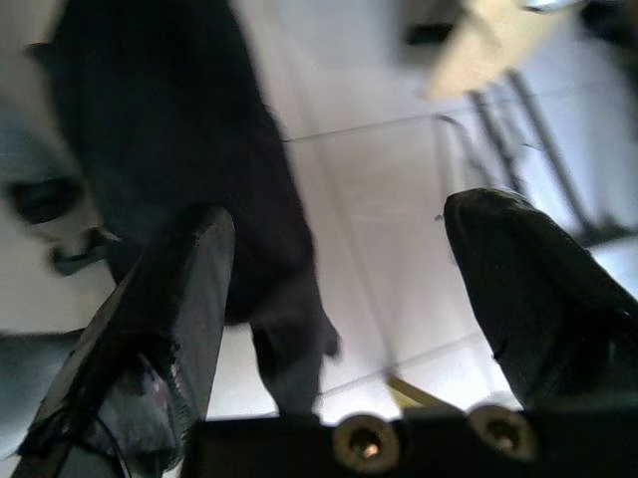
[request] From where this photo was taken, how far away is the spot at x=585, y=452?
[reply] Approx. 5.1cm.
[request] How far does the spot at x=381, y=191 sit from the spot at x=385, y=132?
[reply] Approx. 16.2cm.
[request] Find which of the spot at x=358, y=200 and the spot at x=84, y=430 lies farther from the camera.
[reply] The spot at x=358, y=200.
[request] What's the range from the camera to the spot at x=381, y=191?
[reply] Approx. 96.7cm.
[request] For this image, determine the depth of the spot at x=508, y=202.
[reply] Approx. 8.2cm.
